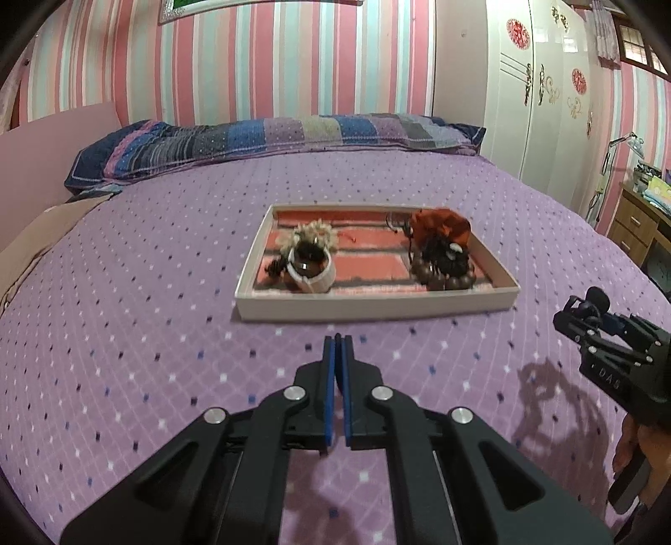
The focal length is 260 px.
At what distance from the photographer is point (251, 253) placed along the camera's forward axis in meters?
0.307

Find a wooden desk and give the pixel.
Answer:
(638, 222)

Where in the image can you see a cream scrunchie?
(313, 233)

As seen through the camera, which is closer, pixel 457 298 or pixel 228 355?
pixel 228 355

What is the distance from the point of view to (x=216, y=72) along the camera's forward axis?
3.696ft

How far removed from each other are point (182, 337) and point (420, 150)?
123.6 centimetres

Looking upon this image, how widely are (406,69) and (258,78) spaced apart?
991 millimetres

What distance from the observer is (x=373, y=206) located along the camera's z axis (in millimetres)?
441

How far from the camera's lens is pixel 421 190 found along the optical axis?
60.8cm

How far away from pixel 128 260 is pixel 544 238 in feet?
2.772

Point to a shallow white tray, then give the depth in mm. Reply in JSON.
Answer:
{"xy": [378, 308], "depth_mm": 254}

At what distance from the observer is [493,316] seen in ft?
0.871

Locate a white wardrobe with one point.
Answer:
(541, 92)

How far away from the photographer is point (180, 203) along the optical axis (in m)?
0.558

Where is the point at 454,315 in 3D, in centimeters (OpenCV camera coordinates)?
(13.5, 4.5, 26.9)

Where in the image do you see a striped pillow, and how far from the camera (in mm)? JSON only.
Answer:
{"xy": [273, 143], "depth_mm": 947}

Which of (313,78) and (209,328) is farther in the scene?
(313,78)

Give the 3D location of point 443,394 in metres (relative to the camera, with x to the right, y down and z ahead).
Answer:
(0.092, 0.102, 0.190)

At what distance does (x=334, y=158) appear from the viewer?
2.936 feet

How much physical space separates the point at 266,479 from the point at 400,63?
199.8 cm

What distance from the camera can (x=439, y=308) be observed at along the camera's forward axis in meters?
0.261

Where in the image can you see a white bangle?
(313,277)

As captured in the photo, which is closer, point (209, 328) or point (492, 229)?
point (209, 328)
